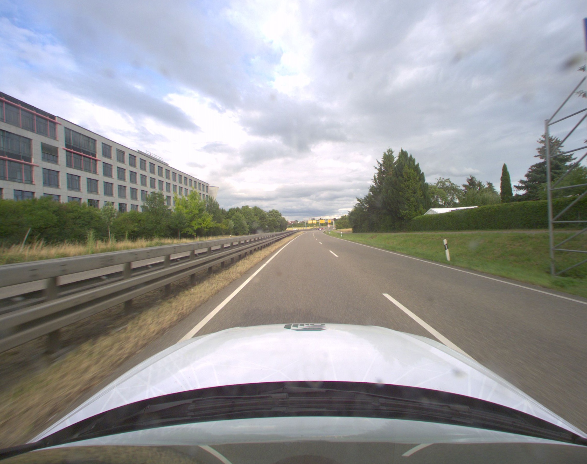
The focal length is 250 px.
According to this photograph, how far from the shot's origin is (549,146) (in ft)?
23.9

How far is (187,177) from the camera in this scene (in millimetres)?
78080

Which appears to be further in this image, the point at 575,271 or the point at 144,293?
the point at 575,271

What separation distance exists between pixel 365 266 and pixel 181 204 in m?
51.1

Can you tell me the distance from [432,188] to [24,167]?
57241 millimetres

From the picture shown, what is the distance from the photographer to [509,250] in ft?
39.5

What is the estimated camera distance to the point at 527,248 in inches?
443

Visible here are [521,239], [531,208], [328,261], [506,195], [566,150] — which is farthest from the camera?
[506,195]

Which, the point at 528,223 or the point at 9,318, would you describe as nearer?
the point at 9,318

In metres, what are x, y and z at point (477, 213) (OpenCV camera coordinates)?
(16.82, -1.63, 22.31)

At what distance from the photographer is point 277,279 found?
7.72 m

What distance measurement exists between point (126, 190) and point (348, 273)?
2202 inches

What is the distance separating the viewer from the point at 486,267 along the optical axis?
8.86 m

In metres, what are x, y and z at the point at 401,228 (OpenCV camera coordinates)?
(16.64, -0.47, 38.12)

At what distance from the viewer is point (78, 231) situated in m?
28.7

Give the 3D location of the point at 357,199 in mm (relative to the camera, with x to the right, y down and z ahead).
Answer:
(15940, -8063, 61873)

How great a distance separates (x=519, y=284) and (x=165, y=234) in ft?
164

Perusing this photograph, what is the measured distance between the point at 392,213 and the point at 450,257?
1165 inches

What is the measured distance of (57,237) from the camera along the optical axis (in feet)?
85.7

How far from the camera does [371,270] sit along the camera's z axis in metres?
8.96

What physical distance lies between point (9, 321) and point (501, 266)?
41.2ft

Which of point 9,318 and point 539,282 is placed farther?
point 539,282

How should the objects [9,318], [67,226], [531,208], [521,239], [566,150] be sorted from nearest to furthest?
[9,318], [566,150], [521,239], [531,208], [67,226]
